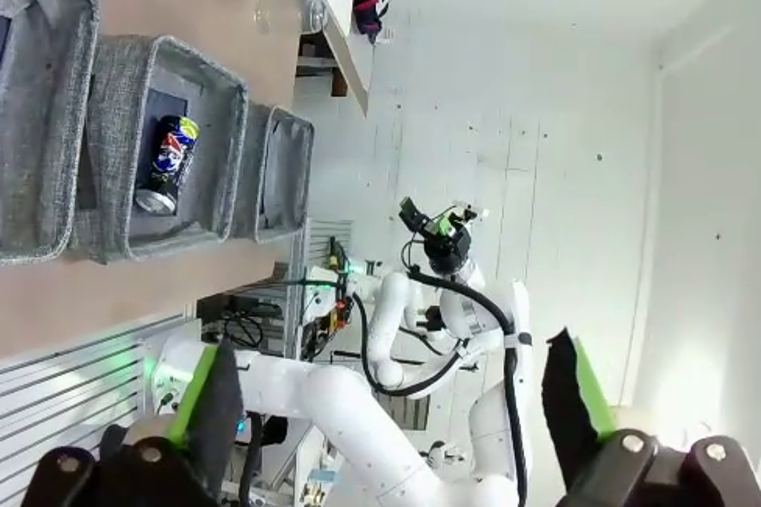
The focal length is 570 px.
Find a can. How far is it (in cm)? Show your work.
Position in the image: (158, 195)
Edge pixels: (151, 214), (182, 117)
Size in the image = √((182 - 151)² + (214 - 117)²) = 102 px
Actual size ≈ 12.2 cm
Depth = focal length · actual size / size in the image = 570 · 12.2 / 102 = 68.2 cm
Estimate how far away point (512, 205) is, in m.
3.517
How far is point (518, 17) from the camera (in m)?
3.407
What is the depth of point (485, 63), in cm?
358.4
